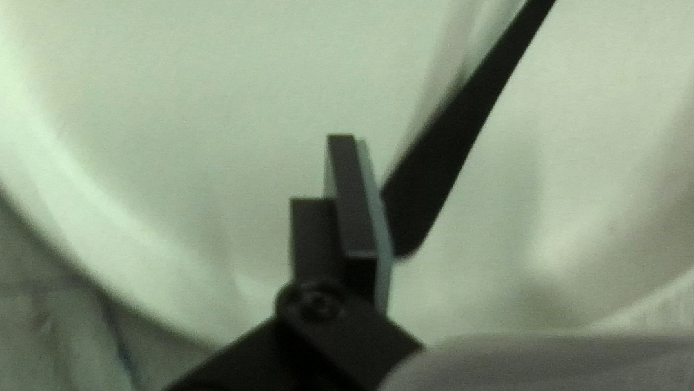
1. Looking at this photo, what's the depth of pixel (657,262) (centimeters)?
23.6 cm.
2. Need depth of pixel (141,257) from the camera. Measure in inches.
9.7 in.
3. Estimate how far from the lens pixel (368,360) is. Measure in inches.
3.8 in.
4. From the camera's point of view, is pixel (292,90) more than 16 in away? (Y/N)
N.
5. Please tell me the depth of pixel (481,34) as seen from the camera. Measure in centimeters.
22.4 cm.
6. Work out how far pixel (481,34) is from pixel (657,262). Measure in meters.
0.088 m.
